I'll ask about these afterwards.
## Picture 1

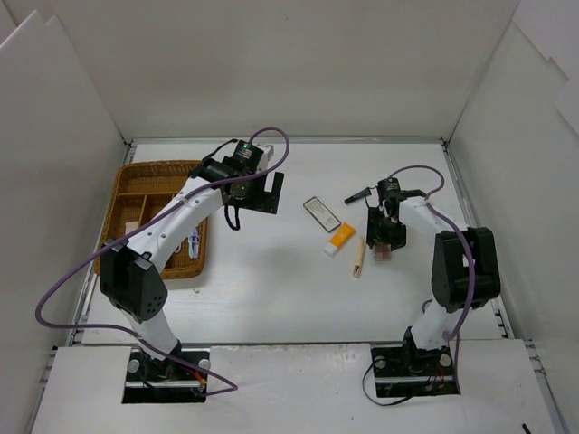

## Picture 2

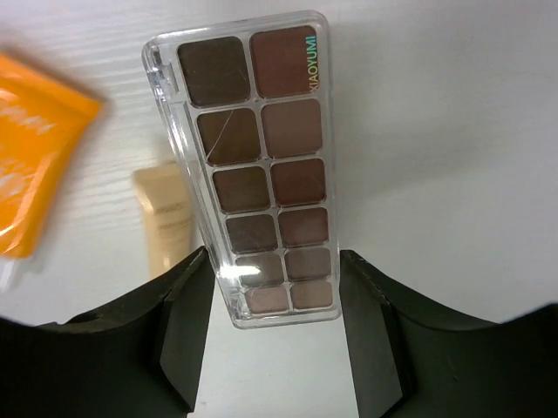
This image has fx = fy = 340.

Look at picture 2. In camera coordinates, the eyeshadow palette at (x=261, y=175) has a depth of 114 mm.
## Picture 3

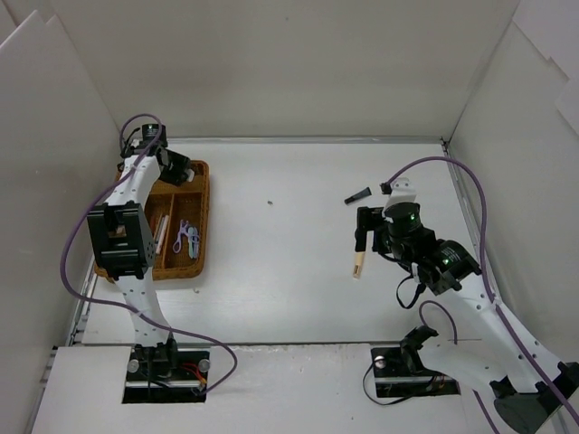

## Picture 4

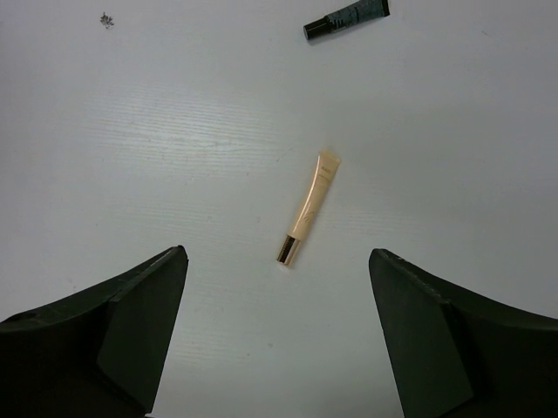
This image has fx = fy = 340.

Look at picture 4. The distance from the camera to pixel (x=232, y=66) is 385 mm.
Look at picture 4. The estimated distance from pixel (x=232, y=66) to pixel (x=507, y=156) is 310 mm.
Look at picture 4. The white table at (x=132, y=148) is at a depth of 385 mm.
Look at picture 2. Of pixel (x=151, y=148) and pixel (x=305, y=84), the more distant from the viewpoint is pixel (x=151, y=148).
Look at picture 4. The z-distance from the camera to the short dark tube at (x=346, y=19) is 366 mm.
